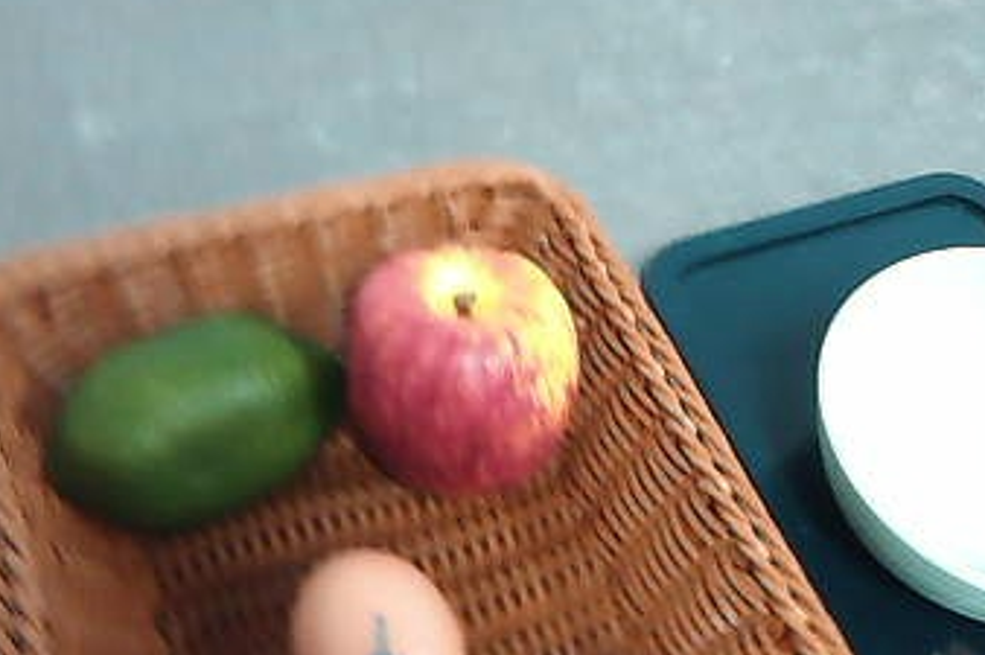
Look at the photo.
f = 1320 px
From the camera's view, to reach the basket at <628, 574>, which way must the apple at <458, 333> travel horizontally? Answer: Right.
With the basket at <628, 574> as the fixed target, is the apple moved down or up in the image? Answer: Down.
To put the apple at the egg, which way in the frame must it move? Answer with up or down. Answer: Down.
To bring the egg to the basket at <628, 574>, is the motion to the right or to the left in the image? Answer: Right.
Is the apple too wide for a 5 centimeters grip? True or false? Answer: True.
